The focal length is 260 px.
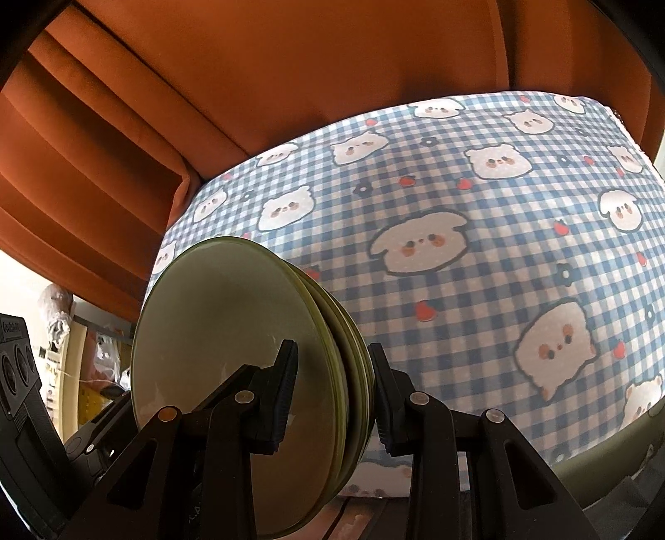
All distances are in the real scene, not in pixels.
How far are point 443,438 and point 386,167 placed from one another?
1.194ft

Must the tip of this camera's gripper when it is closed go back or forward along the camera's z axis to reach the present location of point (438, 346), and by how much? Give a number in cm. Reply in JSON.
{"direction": "forward", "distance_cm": 9.3}

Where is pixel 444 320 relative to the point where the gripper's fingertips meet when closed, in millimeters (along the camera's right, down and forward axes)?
(109, -2, 101)

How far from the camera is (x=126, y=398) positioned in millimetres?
114

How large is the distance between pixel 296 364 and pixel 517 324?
21.5cm

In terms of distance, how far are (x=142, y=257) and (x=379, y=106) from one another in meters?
0.822

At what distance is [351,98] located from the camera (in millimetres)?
396

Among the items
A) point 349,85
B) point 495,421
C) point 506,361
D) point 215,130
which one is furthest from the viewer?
point 215,130

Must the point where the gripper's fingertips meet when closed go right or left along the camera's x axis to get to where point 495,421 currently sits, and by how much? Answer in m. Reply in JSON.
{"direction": "right", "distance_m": 0.052}

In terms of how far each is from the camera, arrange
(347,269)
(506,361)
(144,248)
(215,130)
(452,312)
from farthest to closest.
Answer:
1. (144,248)
2. (215,130)
3. (347,269)
4. (452,312)
5. (506,361)

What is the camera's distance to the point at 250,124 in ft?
1.415

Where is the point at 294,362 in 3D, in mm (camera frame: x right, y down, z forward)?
(-15, 33, 105)

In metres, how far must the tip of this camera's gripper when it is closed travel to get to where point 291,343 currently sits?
0.029

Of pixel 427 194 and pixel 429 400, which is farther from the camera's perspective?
pixel 427 194

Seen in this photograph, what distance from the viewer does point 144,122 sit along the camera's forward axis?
1.089ft

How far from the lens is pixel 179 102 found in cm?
33.1

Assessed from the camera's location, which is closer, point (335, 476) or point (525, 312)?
point (335, 476)

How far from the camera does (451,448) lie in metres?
0.053

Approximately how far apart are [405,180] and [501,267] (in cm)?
17.5

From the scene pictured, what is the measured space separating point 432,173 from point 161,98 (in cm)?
49.9

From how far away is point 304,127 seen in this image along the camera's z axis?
0.458 metres

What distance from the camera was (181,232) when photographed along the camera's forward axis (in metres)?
0.503

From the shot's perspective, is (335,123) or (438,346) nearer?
(438,346)

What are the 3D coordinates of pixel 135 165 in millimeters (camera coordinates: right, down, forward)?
(-489, -301, 449)

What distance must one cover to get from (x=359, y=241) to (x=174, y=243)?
1.410 ft

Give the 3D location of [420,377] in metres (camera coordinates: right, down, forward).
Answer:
(0.083, 0.086, 0.217)

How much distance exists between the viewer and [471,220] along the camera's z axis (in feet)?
0.851
